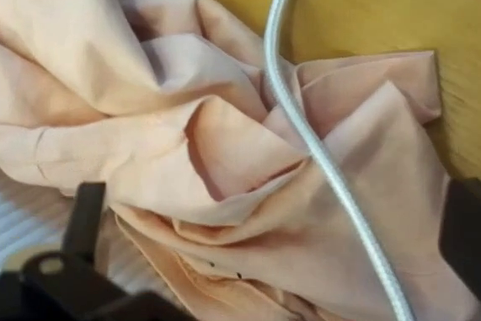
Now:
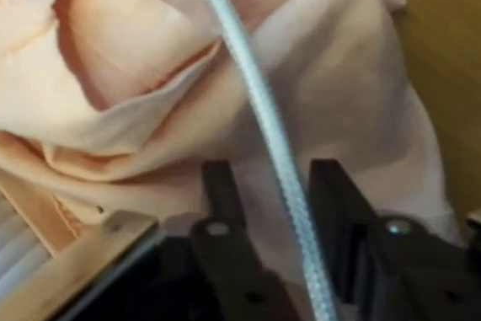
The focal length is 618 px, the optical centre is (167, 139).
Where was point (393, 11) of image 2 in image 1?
[428, 122]
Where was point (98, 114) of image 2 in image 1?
[217, 203]
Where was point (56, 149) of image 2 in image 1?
[182, 222]
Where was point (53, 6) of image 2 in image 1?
[185, 129]
